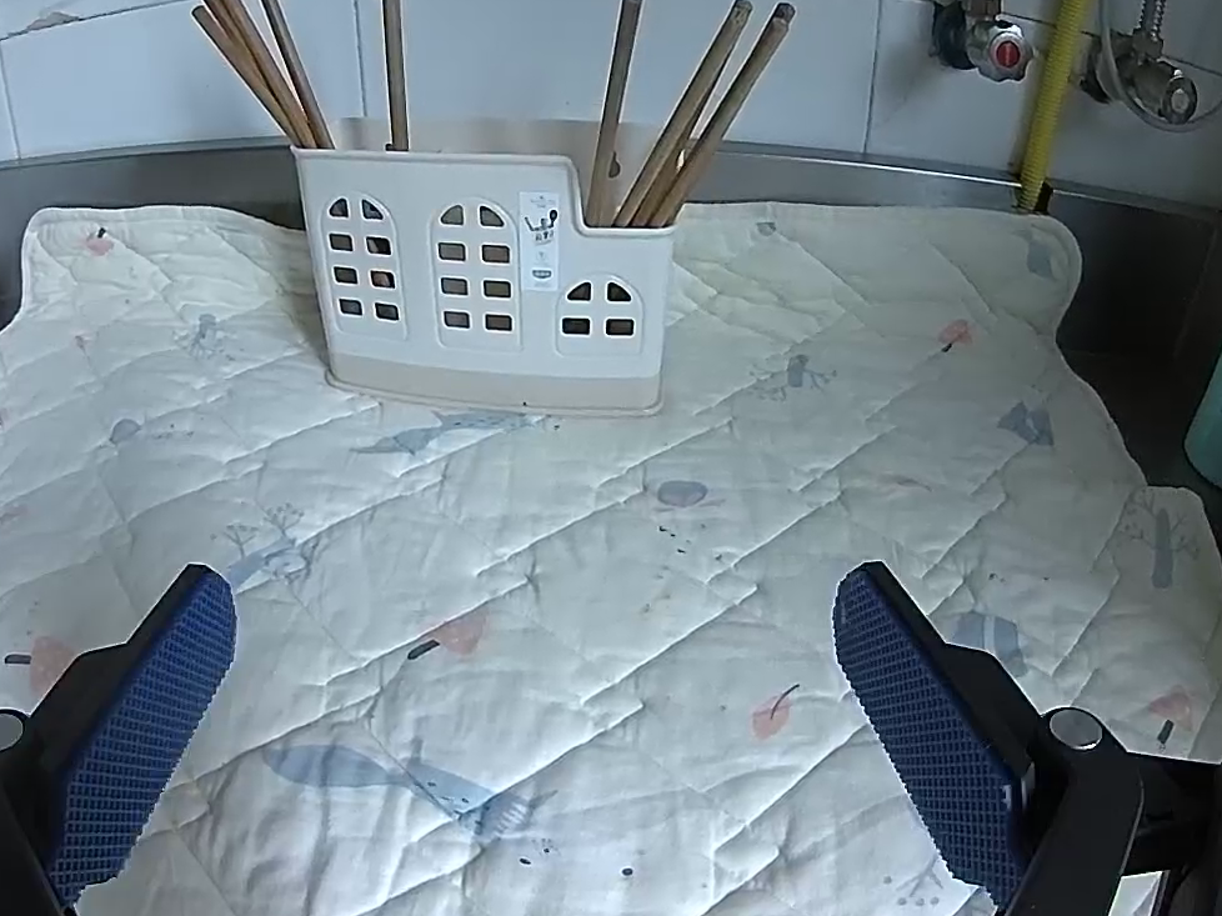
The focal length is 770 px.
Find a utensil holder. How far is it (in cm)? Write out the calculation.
Location: (465, 279)
Endpoints: (313, 262), (670, 269)
Apparent size = sqrt((670 - 313)**2 + (269 - 262)**2) = 357 px
Physical size ~ 18.7 cm
Depth = focal length * physical size / apparent size = 770 * 18.7 / 357 = 40.3 cm
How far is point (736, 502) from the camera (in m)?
0.347
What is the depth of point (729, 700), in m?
0.255
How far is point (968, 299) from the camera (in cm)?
45.3
